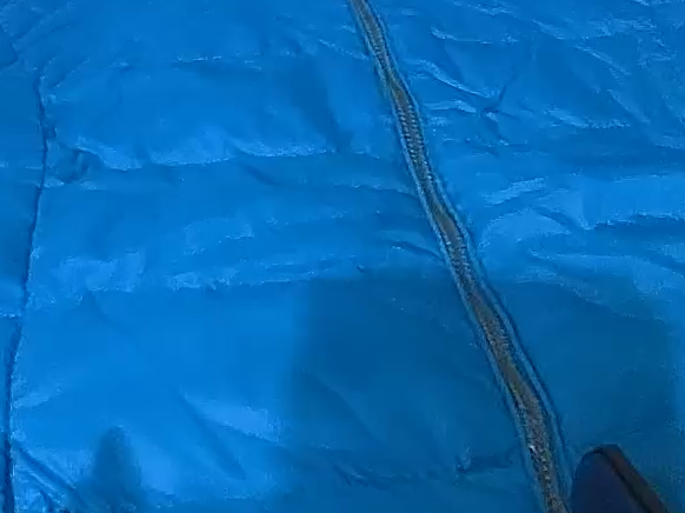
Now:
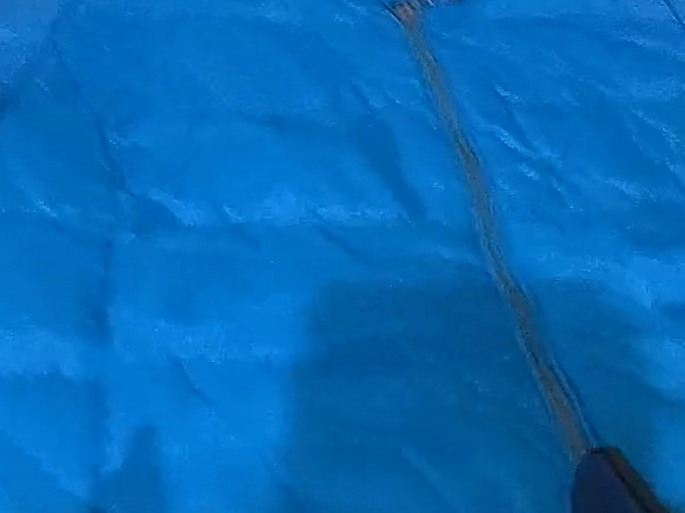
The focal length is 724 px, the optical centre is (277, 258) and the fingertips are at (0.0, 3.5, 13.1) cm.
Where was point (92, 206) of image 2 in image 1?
[22, 158]
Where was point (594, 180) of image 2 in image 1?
[534, 112]
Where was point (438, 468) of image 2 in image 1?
[354, 391]
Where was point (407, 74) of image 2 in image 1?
[342, 22]
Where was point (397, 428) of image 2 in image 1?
[313, 352]
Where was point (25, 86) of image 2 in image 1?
out of view
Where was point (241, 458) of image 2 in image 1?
[154, 386]
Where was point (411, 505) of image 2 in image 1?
[325, 429]
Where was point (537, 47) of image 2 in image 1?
out of view
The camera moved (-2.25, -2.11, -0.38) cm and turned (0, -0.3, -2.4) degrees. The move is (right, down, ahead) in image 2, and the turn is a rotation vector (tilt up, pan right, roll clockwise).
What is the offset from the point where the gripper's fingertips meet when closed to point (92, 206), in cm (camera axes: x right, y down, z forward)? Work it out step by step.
Match in image 1: (22, 158)
Lens distortion: too large to triangulate
Estimated depth: about 24.5 cm
Right of the camera = (x - centre x) * depth / focal length = (92 - 277) * 24.5 / 724 = -6.3 cm
Down from the camera = (y - centre y) * depth / focal length = (206 - 258) * 24.5 / 724 = -1.8 cm
Offset = (right, down, depth) - fingertips = (-6.3, -1.8, 24.5) - (0.0, 3.5, 13.1) = (-6.3, -5.3, 11.4) cm
Would closing now pinch that exact spot? no
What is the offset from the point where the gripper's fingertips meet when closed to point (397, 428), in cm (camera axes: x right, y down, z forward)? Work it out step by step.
Match in image 1: (313, 352)
Lens distortion: small
With the camera's turn undone = (313, 352) rotated by (0, 0.3, 2.4) degrees = (313, 354)
Parallax in x = 313 - 397 = -84 px
Pixels from centre = 313 - 277 = 36 px
Depth = (focal length * move right - pixels from centre * move ahead) / parallax = (724 * (-2.25) - 36 * (-0.38)) / (-84) = (-1629 - (-13.68)) / (-84) = -1615.32 / (-84) = 19.2 cm
Right of the camera: about 3.3 cm
Down from the camera: about 4.7 cm
Offset = (right, down, depth) - fingertips = (3.3, 4.7, 19.2) - (0.0, 3.5, 13.1) = (3.3, 1.2, 6.1) cm
Would closing now pinch that exact spot? no
